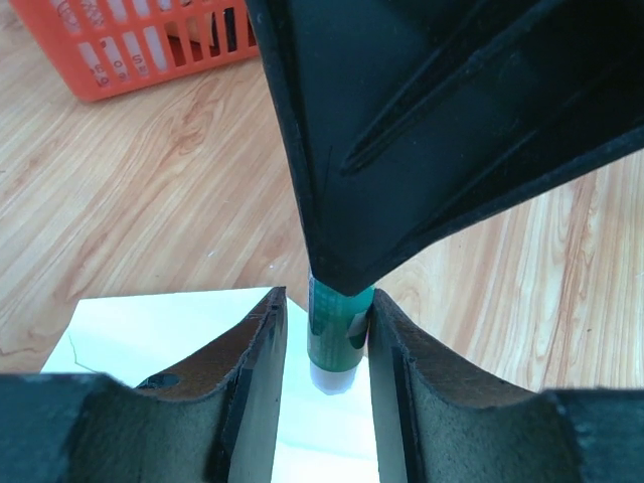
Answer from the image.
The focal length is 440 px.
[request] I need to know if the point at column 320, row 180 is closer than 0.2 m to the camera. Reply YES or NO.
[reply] YES
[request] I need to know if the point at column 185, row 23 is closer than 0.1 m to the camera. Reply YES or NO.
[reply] NO
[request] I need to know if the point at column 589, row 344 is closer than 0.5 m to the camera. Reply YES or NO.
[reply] YES
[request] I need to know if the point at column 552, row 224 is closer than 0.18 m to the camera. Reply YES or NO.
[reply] NO
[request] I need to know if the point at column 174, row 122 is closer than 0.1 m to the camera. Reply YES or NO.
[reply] NO
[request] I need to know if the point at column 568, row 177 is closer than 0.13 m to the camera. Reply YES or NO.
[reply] YES
